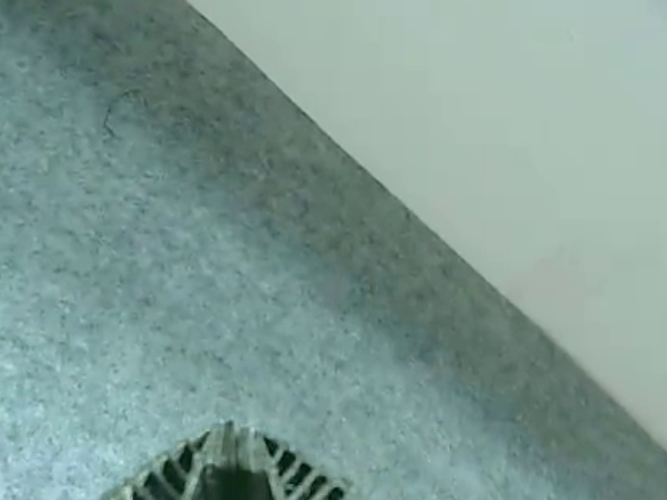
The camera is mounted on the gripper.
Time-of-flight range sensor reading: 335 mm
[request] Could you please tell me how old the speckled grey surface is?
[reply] I'm sorry, but the photo can't show how old that surface is.
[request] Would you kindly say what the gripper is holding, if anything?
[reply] The gripper doesn't appear to be holding anything.
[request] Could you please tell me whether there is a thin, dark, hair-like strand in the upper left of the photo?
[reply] Yes, there is.
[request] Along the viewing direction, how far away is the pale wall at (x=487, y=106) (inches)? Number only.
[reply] 17.3
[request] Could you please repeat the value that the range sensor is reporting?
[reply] The range sensor is reporting 335 mm.
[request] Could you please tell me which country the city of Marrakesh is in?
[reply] Morocco.
